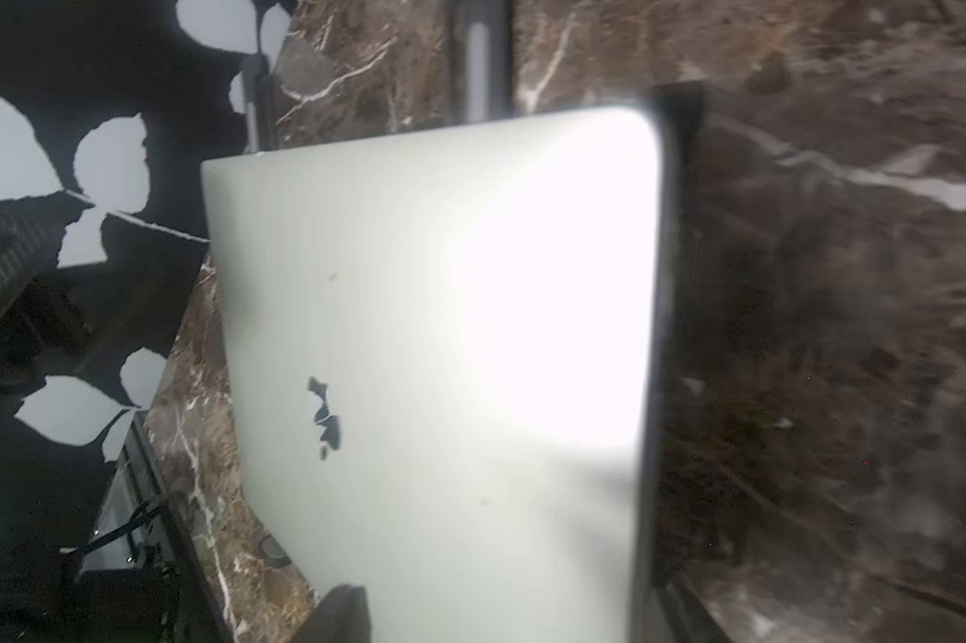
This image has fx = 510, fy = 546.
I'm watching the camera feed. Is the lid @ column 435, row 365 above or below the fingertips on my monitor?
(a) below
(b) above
b

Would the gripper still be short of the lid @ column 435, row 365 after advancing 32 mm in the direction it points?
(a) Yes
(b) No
a

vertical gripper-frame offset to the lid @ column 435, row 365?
Up 8 mm.

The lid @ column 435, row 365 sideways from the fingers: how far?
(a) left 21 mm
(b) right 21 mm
a

